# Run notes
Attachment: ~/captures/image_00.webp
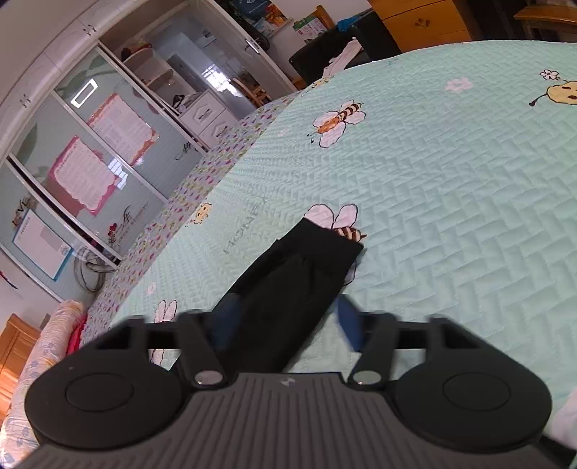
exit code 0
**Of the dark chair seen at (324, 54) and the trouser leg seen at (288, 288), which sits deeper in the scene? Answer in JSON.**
{"value": "dark chair"}

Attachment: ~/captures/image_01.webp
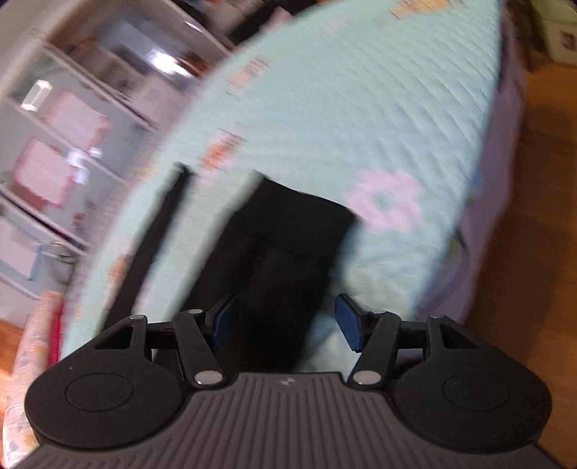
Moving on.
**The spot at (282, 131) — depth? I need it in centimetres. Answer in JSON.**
{"value_cm": 30.3}

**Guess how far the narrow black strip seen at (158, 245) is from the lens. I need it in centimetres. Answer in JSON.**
{"value_cm": 39.8}

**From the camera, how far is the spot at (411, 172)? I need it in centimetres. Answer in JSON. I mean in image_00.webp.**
{"value_cm": 28.7}

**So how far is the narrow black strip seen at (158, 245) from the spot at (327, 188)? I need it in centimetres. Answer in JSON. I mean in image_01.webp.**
{"value_cm": 31.2}

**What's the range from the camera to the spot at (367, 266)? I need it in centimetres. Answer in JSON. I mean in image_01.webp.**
{"value_cm": 15.5}

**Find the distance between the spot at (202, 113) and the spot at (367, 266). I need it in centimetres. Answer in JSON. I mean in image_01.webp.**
{"value_cm": 71.9}

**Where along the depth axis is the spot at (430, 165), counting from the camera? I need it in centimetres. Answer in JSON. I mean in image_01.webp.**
{"value_cm": 15.4}

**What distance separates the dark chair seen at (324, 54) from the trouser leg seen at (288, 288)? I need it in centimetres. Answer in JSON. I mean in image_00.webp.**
{"value_cm": 173.0}

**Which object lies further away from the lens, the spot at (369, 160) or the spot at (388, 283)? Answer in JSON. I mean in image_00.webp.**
{"value": "spot at (369, 160)"}

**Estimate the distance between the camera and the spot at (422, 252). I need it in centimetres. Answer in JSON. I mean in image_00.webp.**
{"value_cm": 21.7}

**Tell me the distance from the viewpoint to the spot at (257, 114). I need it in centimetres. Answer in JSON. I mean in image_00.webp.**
{"value_cm": 115.8}

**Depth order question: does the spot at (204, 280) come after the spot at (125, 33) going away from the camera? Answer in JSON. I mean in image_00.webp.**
{"value": false}

